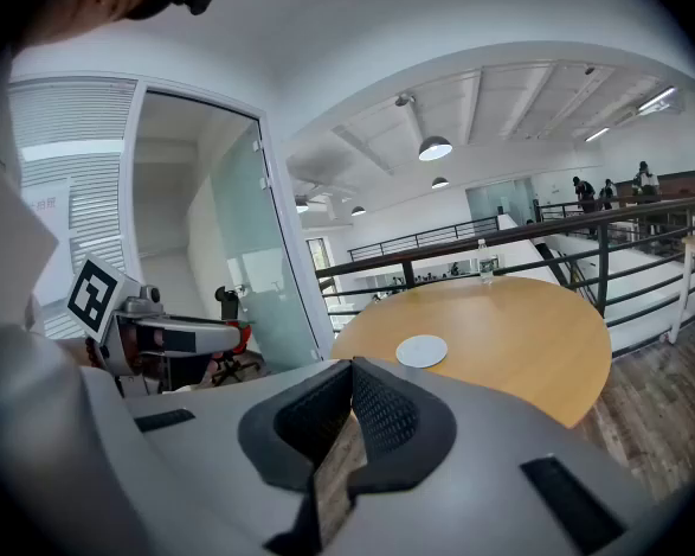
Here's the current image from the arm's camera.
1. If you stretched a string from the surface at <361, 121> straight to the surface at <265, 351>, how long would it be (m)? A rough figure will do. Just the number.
4.2
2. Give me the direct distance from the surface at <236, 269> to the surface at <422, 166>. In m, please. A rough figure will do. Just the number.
6.0
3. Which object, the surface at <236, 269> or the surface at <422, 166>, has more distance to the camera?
surface at <422, 166>
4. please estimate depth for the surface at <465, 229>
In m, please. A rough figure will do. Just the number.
5.1
